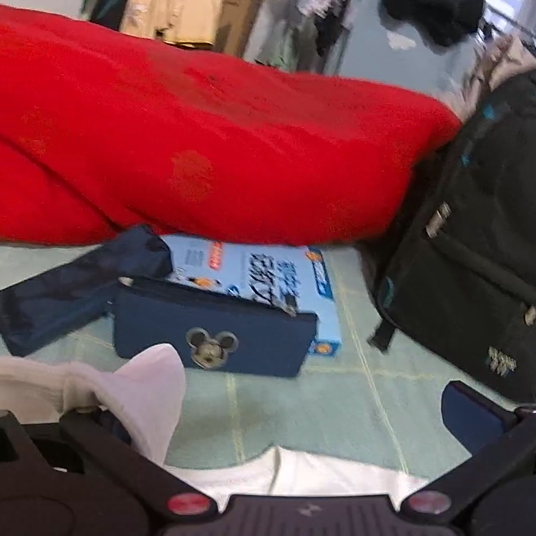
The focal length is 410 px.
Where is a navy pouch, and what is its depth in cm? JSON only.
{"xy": [218, 332], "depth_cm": 37.4}
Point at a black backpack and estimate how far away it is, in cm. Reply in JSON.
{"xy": [507, 247], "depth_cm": 45.9}
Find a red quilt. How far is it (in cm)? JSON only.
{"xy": [19, 126], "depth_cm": 35.8}
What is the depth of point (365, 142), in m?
0.55
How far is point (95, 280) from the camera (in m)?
0.38
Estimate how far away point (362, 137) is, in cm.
55.2
